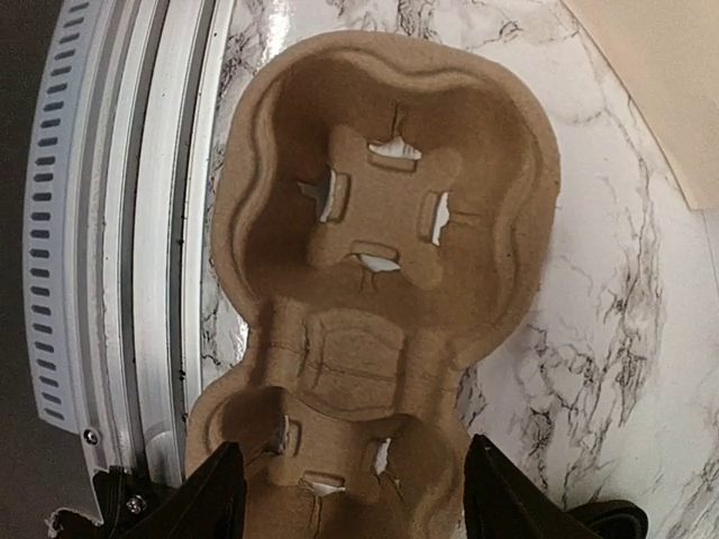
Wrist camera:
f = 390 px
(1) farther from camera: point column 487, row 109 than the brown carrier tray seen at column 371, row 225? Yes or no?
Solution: no
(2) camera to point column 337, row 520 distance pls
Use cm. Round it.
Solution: 15 cm
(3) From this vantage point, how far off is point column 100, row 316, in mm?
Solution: 170 mm
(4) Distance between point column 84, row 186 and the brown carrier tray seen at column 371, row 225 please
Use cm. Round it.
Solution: 15 cm
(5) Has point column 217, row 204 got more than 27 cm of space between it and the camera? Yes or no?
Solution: no
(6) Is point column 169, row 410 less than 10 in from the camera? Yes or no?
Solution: yes
